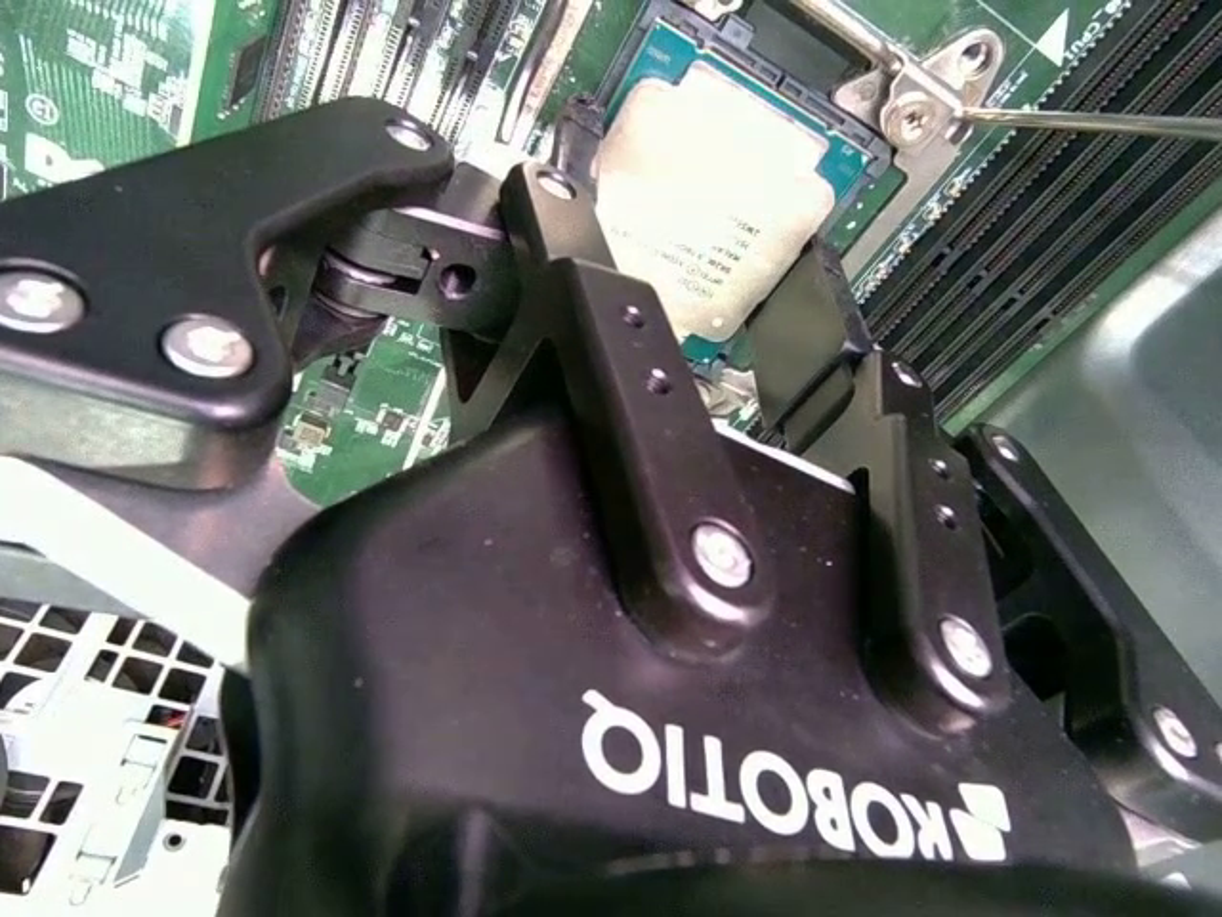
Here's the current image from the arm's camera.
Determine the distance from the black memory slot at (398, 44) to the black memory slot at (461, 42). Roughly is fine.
1cm
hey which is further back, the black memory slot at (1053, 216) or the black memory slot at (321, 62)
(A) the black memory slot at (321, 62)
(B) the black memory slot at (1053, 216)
B
